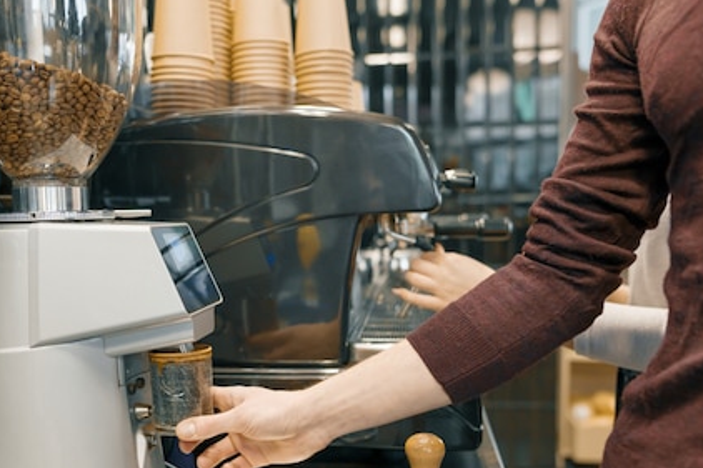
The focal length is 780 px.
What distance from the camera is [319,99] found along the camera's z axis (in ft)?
4.87

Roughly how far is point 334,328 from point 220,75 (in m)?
0.54

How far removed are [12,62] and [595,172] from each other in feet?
1.68

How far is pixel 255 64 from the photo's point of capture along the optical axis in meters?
1.31

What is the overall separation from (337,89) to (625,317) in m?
0.71

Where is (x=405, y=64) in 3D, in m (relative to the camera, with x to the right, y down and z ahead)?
(0.21, -0.68, 3.19)

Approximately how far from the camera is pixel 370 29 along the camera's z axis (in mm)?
3205

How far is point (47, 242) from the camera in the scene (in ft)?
2.14

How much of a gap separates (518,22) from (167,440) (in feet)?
8.65

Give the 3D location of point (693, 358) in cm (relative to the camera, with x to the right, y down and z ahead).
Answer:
(24, 9, 55)

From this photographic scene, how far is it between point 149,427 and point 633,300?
82cm

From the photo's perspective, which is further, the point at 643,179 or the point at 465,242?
the point at 465,242

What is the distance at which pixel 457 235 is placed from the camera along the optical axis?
1132 mm

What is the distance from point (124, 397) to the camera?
0.69m

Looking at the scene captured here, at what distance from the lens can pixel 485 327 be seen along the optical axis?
661mm

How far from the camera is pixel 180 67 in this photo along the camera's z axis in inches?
45.2

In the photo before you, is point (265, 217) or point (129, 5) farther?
point (265, 217)

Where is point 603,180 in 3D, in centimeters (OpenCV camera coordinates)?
(21, -4, 66)

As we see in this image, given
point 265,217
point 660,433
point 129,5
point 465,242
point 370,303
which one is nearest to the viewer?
point 660,433

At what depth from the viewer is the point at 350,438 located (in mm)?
944

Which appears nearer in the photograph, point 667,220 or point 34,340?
point 34,340

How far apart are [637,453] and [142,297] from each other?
409 millimetres

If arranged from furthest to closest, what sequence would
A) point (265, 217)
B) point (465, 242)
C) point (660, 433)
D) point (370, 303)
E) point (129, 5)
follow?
point (465, 242) > point (370, 303) > point (265, 217) > point (129, 5) > point (660, 433)
